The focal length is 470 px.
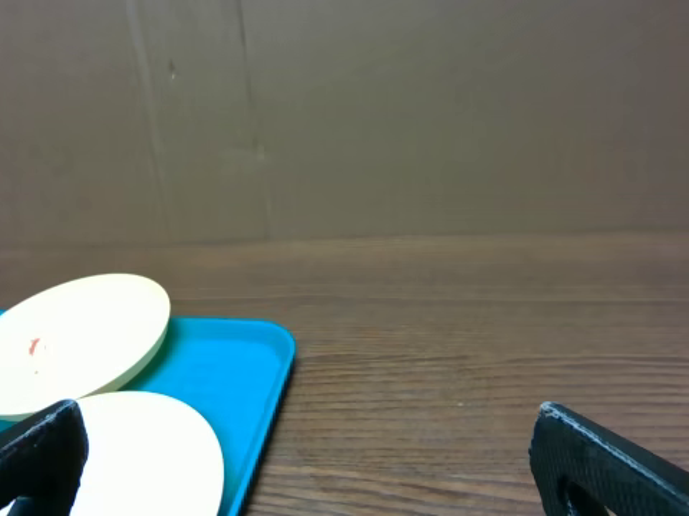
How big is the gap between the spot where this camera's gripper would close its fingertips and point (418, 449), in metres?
0.24

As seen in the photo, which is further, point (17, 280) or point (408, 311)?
point (17, 280)

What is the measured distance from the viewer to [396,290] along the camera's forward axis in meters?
0.49

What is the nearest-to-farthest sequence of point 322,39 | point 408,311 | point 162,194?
point 408,311 → point 322,39 → point 162,194

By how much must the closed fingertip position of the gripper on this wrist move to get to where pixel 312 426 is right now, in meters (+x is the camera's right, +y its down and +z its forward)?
(-0.015, 0.086, 0.238)

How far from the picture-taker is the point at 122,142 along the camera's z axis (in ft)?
1.99

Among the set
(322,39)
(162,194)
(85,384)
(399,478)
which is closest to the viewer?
(399,478)

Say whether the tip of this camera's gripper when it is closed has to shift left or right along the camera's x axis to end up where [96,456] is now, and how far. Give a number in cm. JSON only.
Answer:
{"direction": "left", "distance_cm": 16.4}

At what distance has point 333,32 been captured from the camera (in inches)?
20.72

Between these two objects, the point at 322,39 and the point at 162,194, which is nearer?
the point at 322,39

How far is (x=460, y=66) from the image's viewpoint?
528 millimetres

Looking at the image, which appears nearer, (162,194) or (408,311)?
(408,311)

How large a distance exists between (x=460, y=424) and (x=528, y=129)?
36.7 cm

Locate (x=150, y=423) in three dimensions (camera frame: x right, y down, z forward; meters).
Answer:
(-0.138, 0.118, 0.320)

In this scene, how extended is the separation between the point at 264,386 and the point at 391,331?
0.416 ft

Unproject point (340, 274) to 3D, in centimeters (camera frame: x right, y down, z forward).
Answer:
(-0.5, 1.9, 53.7)

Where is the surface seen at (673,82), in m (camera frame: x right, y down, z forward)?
(0.344, -0.184, 0.513)

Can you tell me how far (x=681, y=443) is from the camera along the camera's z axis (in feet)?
1.00

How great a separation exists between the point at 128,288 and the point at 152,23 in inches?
12.77

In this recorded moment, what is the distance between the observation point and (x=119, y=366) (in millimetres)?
388

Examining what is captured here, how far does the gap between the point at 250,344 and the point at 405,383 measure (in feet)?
0.47

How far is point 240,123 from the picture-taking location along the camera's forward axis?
582mm

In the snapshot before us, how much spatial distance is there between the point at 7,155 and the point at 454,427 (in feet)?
2.27

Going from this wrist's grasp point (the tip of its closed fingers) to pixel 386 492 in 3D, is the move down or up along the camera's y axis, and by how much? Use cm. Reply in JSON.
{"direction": "down", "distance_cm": 10.7}

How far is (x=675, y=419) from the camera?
1.055 feet

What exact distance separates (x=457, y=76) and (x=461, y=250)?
19.8cm

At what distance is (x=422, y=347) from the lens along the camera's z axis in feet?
1.33
